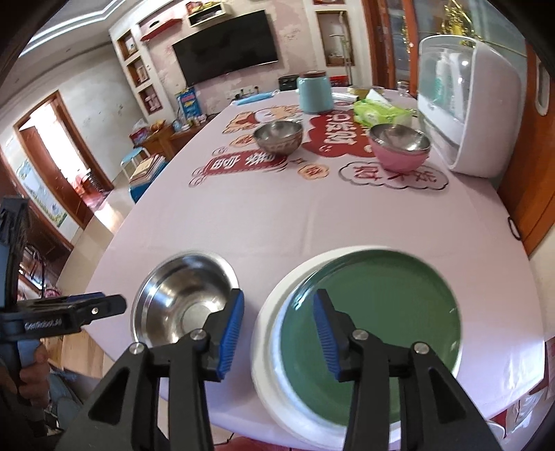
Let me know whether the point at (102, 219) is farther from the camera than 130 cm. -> yes
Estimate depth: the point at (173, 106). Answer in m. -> 2.016 m
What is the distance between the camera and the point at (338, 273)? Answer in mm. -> 203 mm
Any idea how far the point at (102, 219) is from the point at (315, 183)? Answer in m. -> 3.077 m
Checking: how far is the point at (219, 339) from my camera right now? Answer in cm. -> 7.8 cm
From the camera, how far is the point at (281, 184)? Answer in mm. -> 371 mm
